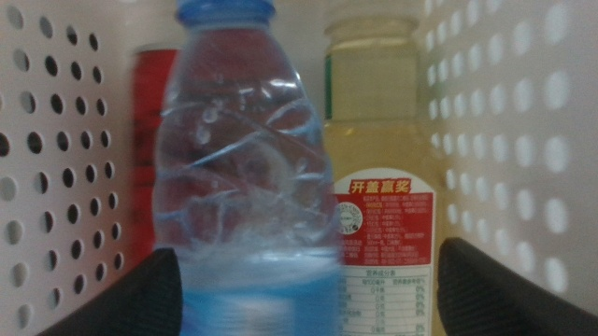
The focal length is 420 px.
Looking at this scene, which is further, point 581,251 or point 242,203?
point 581,251

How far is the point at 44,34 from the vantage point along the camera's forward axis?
0.580ft

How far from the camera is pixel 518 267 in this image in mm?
214

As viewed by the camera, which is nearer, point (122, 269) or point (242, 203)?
point (242, 203)

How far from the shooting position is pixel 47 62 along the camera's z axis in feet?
0.584

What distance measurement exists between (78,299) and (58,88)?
93 mm

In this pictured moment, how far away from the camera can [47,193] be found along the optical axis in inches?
6.87

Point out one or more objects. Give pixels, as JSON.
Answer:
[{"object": "yellow-drink bottle", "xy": [379, 140]}, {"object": "clear water bottle", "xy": [249, 160]}, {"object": "slim red can", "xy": [153, 121]}]

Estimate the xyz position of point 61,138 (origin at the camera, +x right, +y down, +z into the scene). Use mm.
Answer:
(-103, -13, 183)

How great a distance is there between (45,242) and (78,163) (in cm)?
3.8

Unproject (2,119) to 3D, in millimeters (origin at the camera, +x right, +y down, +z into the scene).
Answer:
(-110, -18, 157)

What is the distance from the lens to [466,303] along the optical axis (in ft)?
0.337

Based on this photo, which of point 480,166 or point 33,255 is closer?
point 33,255

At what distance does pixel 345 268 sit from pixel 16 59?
151mm

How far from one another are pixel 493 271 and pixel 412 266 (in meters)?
0.072

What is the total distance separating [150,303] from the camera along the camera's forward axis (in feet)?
0.321

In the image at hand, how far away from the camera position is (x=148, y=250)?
22.7 cm

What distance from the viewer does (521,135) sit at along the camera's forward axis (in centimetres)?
20.6
